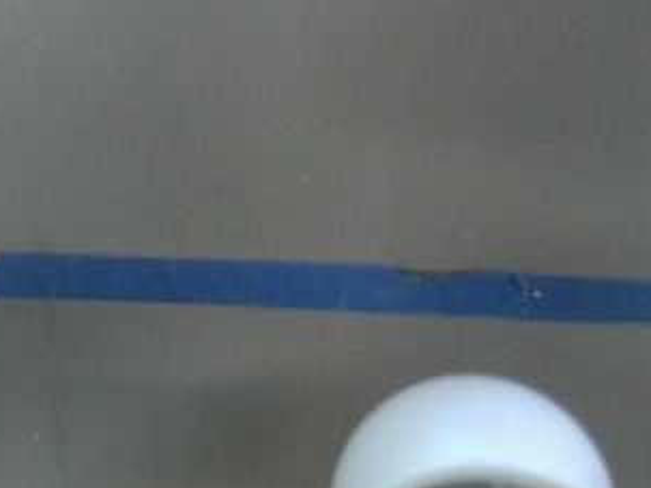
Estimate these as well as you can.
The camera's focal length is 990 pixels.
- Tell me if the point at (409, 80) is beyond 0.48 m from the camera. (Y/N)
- N.
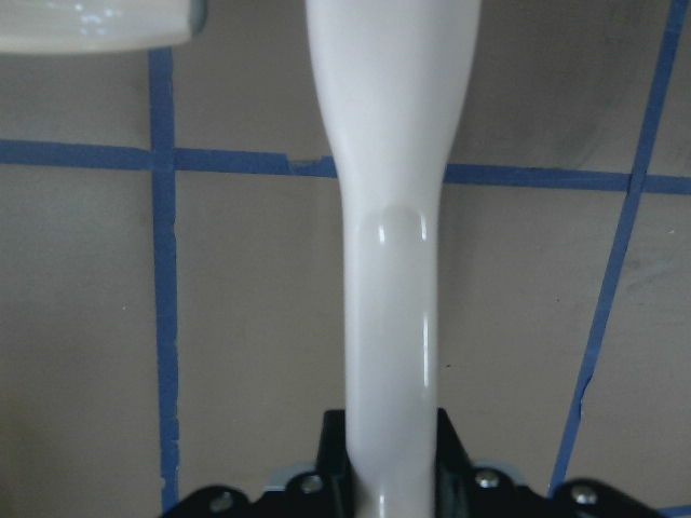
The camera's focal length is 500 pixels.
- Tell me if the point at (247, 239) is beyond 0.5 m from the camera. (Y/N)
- N.
